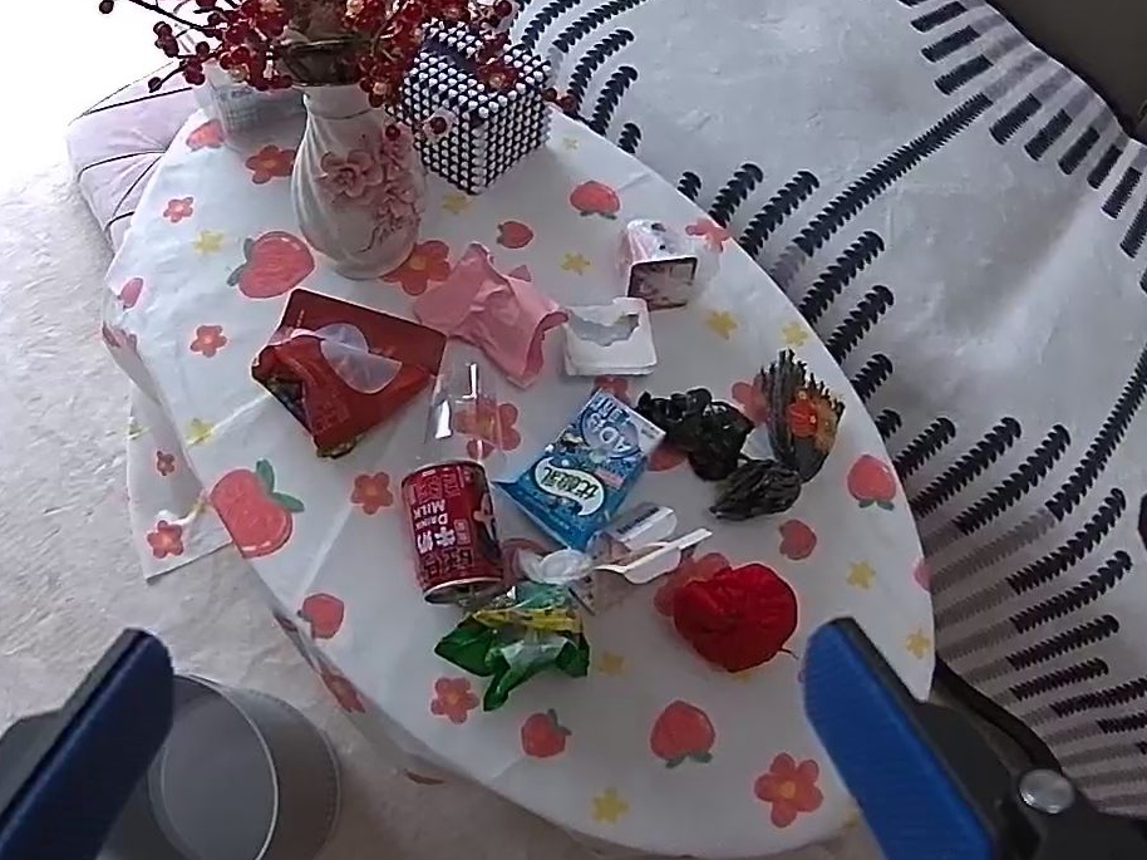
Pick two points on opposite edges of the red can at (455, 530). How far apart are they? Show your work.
True size ≈ 6.0 cm
Edge pixels: (411, 539), (495, 524)
Size in the image = √((495 − 411)² + (539 − 524)²) = 85 px
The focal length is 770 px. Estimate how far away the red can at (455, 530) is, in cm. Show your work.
Distance = focal length × true size ÷ size in the image = 770 × 6.0 ÷ 85 = 54.4 cm
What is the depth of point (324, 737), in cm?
87.8
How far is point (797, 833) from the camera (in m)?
0.490
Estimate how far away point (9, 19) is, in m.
1.608
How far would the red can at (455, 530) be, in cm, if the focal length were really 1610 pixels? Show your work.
Distance = focal length × true size ÷ size in the image = 1610 × 6.0 ÷ 85 = 113.6 cm
